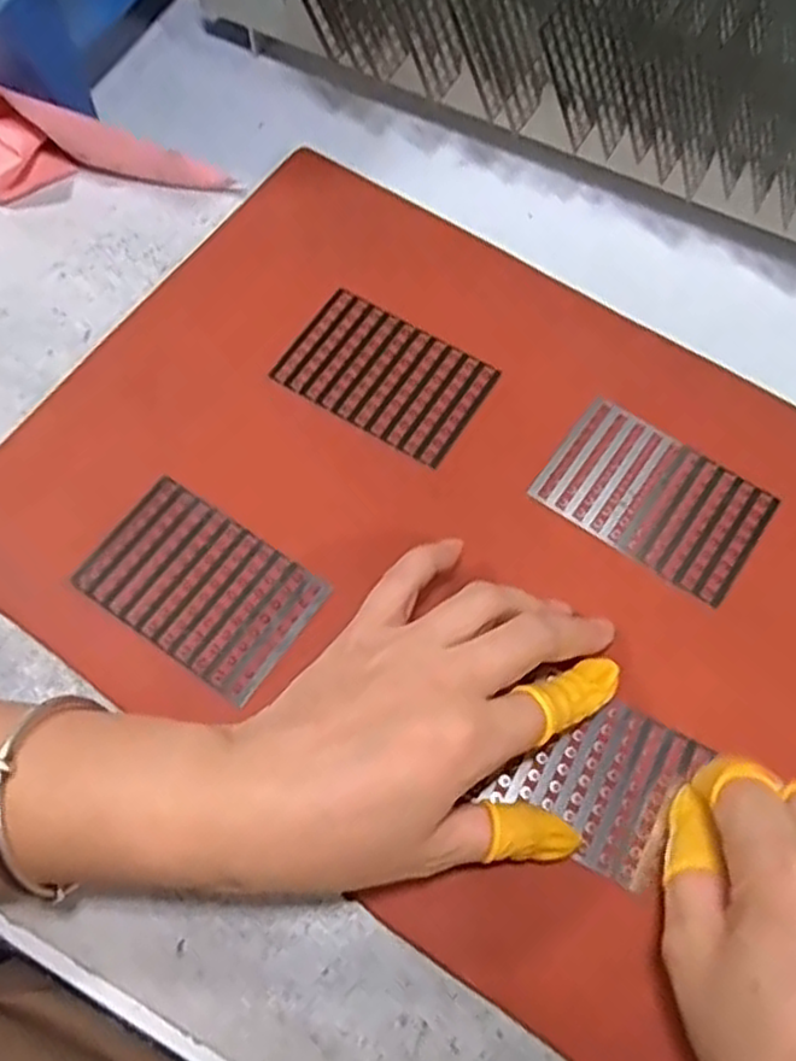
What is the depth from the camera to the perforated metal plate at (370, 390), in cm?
36.3
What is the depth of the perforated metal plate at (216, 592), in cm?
32.1
